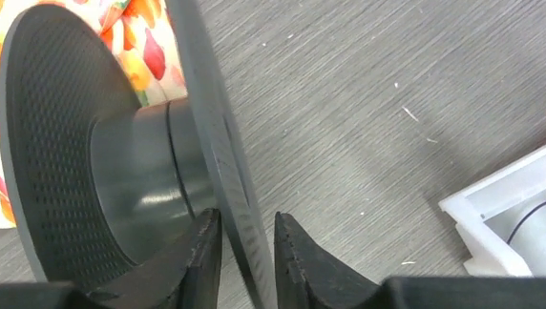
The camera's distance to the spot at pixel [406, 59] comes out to 0.330 m.
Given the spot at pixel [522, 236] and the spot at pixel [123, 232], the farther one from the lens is the spot at pixel [522, 236].
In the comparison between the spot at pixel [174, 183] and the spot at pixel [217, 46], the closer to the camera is the spot at pixel [174, 183].
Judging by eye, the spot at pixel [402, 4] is 0.334 m from the camera.
